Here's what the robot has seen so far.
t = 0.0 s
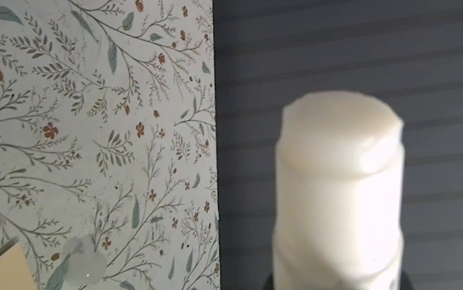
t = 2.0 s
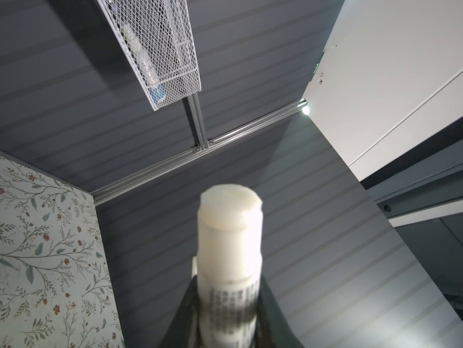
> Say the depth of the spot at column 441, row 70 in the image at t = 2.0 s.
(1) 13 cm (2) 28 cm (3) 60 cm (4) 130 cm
4
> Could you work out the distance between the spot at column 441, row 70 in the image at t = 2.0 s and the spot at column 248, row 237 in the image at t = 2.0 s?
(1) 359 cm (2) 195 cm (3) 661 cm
2
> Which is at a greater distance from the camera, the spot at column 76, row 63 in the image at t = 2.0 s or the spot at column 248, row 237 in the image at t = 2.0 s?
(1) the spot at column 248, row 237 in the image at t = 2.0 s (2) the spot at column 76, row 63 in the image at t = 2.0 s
2
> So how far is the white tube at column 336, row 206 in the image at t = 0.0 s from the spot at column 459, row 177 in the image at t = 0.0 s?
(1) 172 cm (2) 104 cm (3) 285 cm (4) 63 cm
4
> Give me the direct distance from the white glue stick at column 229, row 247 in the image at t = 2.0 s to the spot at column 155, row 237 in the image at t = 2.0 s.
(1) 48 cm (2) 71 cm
2
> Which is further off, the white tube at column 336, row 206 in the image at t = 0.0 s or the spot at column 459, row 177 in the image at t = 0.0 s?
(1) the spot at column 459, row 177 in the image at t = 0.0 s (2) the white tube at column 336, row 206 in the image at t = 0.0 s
1
